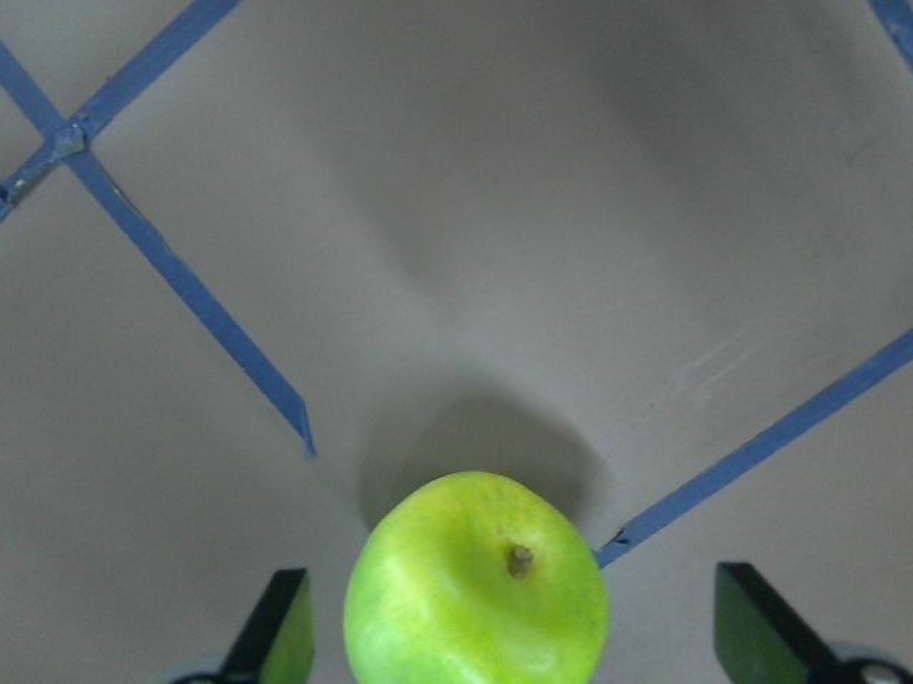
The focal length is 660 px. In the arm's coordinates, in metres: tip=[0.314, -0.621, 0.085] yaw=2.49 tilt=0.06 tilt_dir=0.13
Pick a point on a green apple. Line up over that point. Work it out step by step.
Green apple: at (477, 587)
Where the gripper would land: (503, 495)
Error right in the image: about -0.009 m
Error up in the image: about -0.019 m
Image right, in the arm's axes = (cos(yaw), sin(yaw)) = (cos(2.49), sin(2.49)) = (-0.795, 0.606)
Image up, in the arm's axes = (-sin(yaw), cos(yaw)) = (-0.606, -0.795)
Move = error right * image right + error up * image up = -0.009 * (-0.795, 0.606) + (-0.019) * (-0.606, -0.795) = (0.019, 0.010) m
Target = tip + move = (0.314, -0.621) + (0.019, 0.010) = (0.333, -0.611) m
Distance to move = sqrt(0.019^2 + 0.010^2) = 0.021 m
Lined up already (within 0.02 m)? 0.021 >= 0.02, so no
